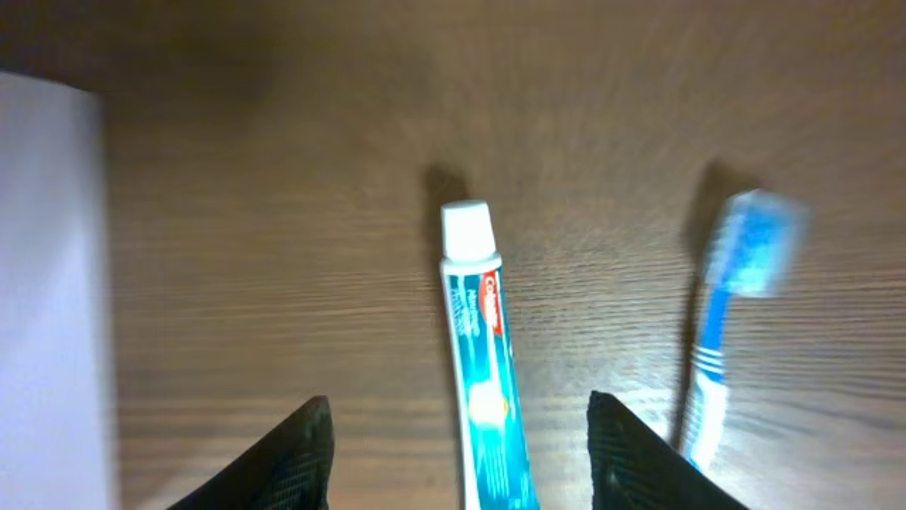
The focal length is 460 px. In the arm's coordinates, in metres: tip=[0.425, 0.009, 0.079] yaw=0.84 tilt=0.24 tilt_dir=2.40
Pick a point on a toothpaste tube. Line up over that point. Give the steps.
Toothpaste tube: pixel (496, 448)
Going straight down, the gripper lands at: (448, 311)
Offset right in the image ≈ 0.019 m
Offset up in the image ≈ -0.057 m
Image right, in the arm's axes = (cos(yaw), sin(yaw)) = (cos(0.84), sin(0.84)) = (0.667, 0.745)
Image up, in the arm's axes = (-sin(yaw), cos(yaw)) = (-0.745, 0.667)
Move = offset right × image right + offset up × image up = 0.019 × (0.667, 0.745) + (-0.057) × (-0.745, 0.667) = (0.055, -0.024) m
Goal = tip + move = (0.425, 0.009) + (0.055, -0.024) = (0.480, -0.015) m
Distance to move = √(0.055² + (-0.024)²) = 0.060 m
Lined up before the move (within 0.02 m)? 0.060 ≥ 0.02, so no
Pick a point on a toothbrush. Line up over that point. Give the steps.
Toothbrush: pixel (759, 233)
Going straight down, the gripper lands at: (448, 311)
Offset right in the image ≈ 0.113 m
Offset up in the image ≈ 0.029 m
Image right, in the arm's axes = (cos(yaw), sin(yaw)) = (cos(0.84), sin(0.84)) = (0.667, 0.745)
Image up, in the arm's axes = (-sin(yaw), cos(yaw)) = (-0.745, 0.667)
Move = offset right × image right + offset up × image up = 0.113 × (0.667, 0.745) + 0.029 × (-0.745, 0.667) = (0.054, 0.104) m
Goal = tip + move = (0.425, 0.009) + (0.054, 0.104) = (0.479, 0.113) m
Distance to move = √(0.054² + 0.104²) = 0.117 m
Lined up before the move (within 0.02 m)? 0.117 ≥ 0.02, so no
